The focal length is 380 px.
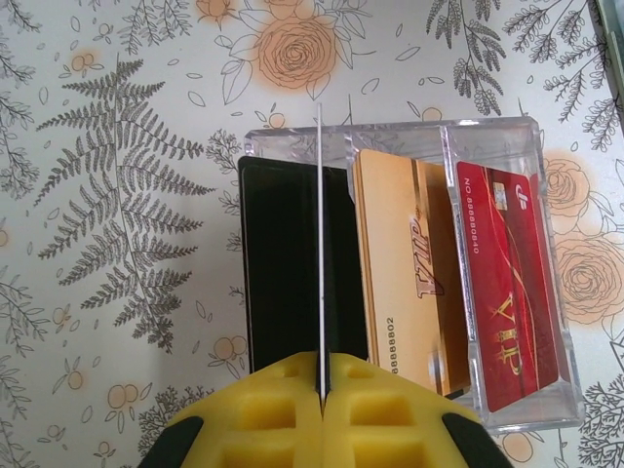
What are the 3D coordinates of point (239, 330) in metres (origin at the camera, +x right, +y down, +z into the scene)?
(-0.036, 0.046, 0.182)

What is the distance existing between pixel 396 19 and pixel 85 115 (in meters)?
0.175

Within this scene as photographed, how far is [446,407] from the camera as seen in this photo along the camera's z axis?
6.6 centimetres

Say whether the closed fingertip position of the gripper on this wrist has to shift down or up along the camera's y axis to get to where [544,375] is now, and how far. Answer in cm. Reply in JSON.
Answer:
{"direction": "down", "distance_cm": 2.0}

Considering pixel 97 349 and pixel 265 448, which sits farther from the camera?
pixel 97 349

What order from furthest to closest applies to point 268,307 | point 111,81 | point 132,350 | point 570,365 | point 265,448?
point 111,81 → point 132,350 → point 570,365 → point 268,307 → point 265,448

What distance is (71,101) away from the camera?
0.211 metres

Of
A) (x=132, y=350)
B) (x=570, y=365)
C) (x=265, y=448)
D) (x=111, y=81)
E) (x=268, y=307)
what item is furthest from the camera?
(x=111, y=81)

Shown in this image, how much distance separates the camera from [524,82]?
0.179m

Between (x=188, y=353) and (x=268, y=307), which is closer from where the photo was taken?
(x=268, y=307)

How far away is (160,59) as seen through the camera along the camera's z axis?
0.207 metres

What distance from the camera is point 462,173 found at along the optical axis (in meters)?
0.133

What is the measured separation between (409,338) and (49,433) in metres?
0.188

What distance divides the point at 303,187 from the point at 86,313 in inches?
5.67

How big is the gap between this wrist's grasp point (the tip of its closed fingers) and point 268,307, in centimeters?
3.0

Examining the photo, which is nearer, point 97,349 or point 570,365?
point 570,365

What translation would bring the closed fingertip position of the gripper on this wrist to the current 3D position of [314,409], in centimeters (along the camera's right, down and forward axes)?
(-0.2, -0.4, -2.7)

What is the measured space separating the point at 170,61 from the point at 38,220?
0.112 m

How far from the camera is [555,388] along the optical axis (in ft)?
0.527

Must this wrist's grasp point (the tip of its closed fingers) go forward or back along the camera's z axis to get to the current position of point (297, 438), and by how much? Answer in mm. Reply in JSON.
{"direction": "back", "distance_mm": 36}

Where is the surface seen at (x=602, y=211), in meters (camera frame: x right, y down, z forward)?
(0.128, -0.010, 0.167)

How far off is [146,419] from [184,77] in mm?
176

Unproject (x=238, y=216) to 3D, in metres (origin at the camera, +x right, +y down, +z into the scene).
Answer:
(-0.038, -0.009, 0.189)

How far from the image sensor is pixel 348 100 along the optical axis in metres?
0.189

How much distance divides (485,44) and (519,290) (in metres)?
0.121

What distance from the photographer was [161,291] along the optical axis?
190 mm

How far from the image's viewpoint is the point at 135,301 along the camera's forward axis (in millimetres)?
191
